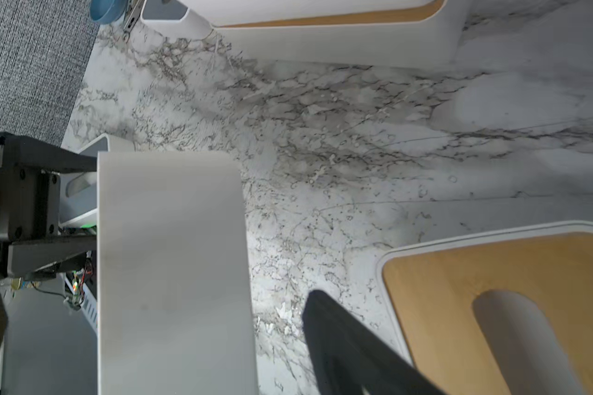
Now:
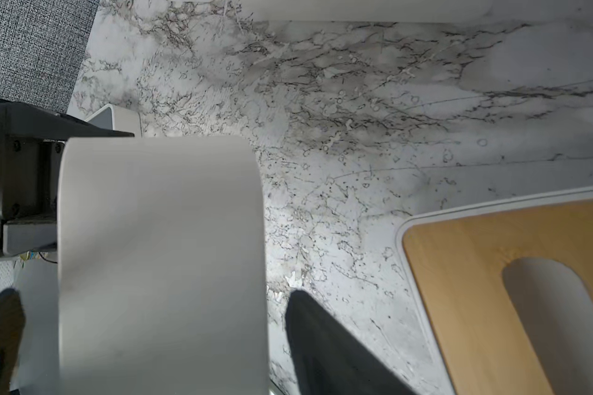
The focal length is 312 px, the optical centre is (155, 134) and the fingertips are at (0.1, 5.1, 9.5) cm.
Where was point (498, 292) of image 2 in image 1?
[469, 323]
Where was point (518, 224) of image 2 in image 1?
[486, 258]
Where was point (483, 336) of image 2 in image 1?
[459, 366]
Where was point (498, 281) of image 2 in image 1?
[469, 312]
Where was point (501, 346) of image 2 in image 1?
[475, 376]
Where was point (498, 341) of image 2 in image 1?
[473, 371]
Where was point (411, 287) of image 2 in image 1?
[391, 318]
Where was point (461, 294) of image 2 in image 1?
[437, 325]
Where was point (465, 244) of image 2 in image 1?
[439, 276]
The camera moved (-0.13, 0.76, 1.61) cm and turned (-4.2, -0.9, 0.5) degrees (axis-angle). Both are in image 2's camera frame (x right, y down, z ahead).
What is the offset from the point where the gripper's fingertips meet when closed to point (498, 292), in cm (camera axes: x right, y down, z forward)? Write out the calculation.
Same point in image 1: (469, 323)
Lens distortion: small
Corrected for the turn = (469, 323) rotated by (4.2, 0.9, -0.5) degrees = (468, 293)
Disparity in x = 468 - 498 = -30 px
Pixels from centre = 468 - 155 = 313 px
Depth = (focal length * move right - pixels from centre * move ahead) / disparity = (312 * (-0.13) - 313 * 1.61) / (-30) = (-40.56 - 503.93) / (-30) = -544.49 / (-30) = 18.1 cm
Right of the camera: about 19.9 cm
Down from the camera: about 8.6 cm
From the fingertips = (right, down, depth) - fingertips = (19.9, 8.6, 18.1) - (0.1, 5.1, 9.5) = (19.8, 3.5, 8.6) cm
Between the fingers? no
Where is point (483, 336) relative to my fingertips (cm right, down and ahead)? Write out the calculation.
Same point in image 1: (459, 366)
Lens distortion: small
Corrected for the turn = (459, 366) rotated by (4.2, 0.9, -0.5) degrees = (455, 333)
Disparity in x = 455 - 483 = -28 px
Pixels from centre = 455 - 155 = 300 px
Depth = (focal length * move right - pixels from centre * move ahead) / disparity = (312 * (-0.13) - 300 * 1.61) / (-28) = (-40.56 - 483) / (-28) = -523.56 / (-28) = 18.7 cm
Right of the camera: about 19.7 cm
Down from the camera: about 11.3 cm
From the fingertips = (right, down, depth) - fingertips = (19.7, 11.3, 18.7) - (0.1, 5.1, 9.5) = (19.6, 6.2, 9.2) cm
Between the fingers? no
